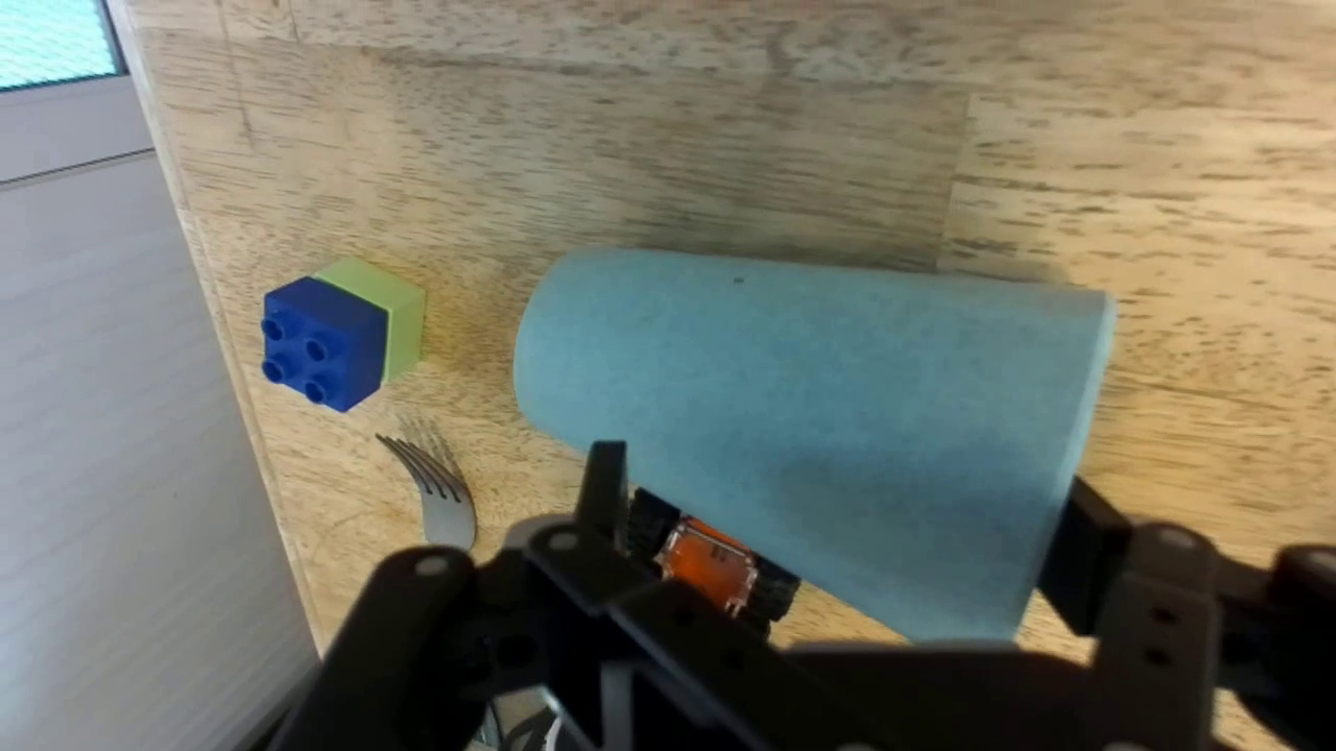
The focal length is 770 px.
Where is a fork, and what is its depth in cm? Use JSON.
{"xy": [448, 510], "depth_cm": 30.6}
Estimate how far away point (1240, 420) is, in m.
0.192
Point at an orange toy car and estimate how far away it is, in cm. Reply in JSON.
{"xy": [711, 568], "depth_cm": 21.7}
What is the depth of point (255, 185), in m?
0.264
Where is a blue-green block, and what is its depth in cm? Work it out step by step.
Location: (330, 340)
Endpoints: (264, 297), (413, 368)
Span in pixels = sqrt((413 - 264)**2 + (368 - 297)**2) = 165 px
Physical span ~ 5.3 cm
Distance = focal length * physical span / span in pixels = 770 * 5.3 / 165 = 24.7 cm
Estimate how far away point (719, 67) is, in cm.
19.3
